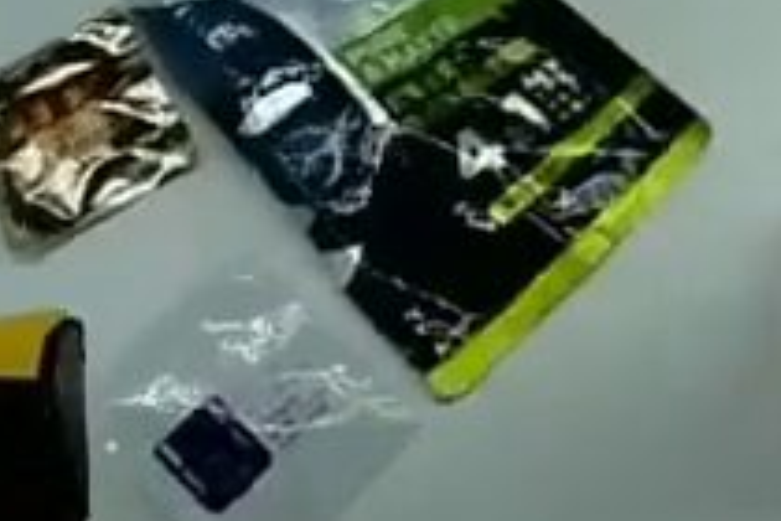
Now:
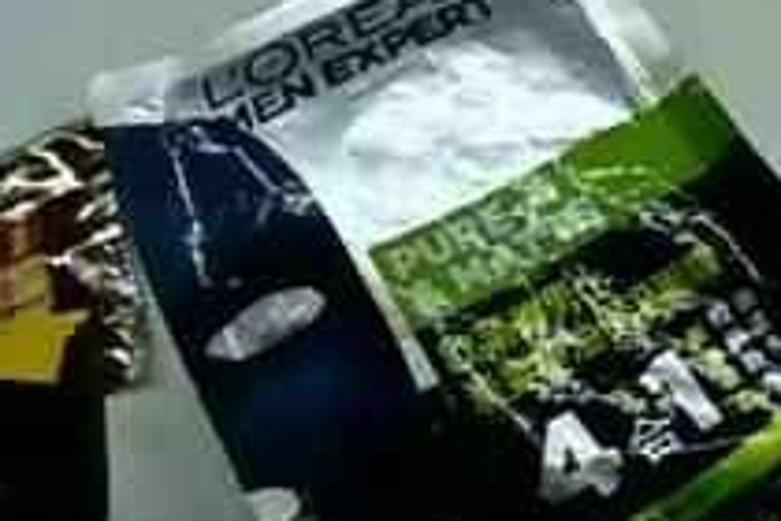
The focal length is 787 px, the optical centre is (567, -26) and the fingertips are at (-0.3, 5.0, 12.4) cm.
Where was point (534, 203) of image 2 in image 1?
[421, 20]
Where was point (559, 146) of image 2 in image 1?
out of view
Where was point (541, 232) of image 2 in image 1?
[428, 35]
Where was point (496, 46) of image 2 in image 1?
out of view
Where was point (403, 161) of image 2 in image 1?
[341, 4]
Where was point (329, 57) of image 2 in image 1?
out of view
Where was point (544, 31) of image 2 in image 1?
out of view
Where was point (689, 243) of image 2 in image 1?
[514, 35]
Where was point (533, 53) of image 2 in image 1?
out of view
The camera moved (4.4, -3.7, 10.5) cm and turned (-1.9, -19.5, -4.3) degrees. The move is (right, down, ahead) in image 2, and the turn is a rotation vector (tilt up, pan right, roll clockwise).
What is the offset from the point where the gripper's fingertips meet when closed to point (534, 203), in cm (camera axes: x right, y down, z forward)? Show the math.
Same point in image 1: (421, 20)
Lens distortion: small
With the camera's turn undone = (421, 20) rotated by (1.9, 19.5, 4.3) degrees = (689, -7)
Disparity in y = -7 - 203 = -210 px
Pixels from centre = -7 - (-26) = 19 px
Depth = (focal length * move down - pixels from centre * move ahead) / disparity = (787 * (-3.7) - 19 * 10.5) / (-210) = (-2911.9 - 199.5) / (-210) = -3111.4 / (-210) = 14.8 cm
Right of the camera = (x - centre x) * depth / focal length = (534 - 567) * 14.8 / 787 = -0.6 cm
Down from the camera = (y - centre y) * depth / focal length = (203 - (-26)) * 14.8 / 787 = 4.3 cm
Offset = (right, down, depth) - fingertips = (-0.6, 4.3, 14.8) - (-0.3, 5.0, 12.4) = (-0.3, -0.7, 2.4) cm
If I closed now, would that point be between the fingertips? no
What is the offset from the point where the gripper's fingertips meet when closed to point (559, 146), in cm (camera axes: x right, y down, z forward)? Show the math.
Same point in image 1: out of view, so can't triangulate
Depth by eye ≈ 15.1 cm
Right of the camera = (x - centre x) * depth / focal length = (559 - 567) * 15.1 / 787 = -0.2 cm
Down from the camera = (y - centre y) * depth / focal length = (146 - (-26)) * 15.1 / 787 = 3.3 cm
Offset = (right, down, depth) - fingertips = (-0.2, 3.3, 15.1) - (-0.3, 5.0, 12.4) = (0.1, -1.7, 2.7) cm
If I closed now, would that point be between the fingertips? no
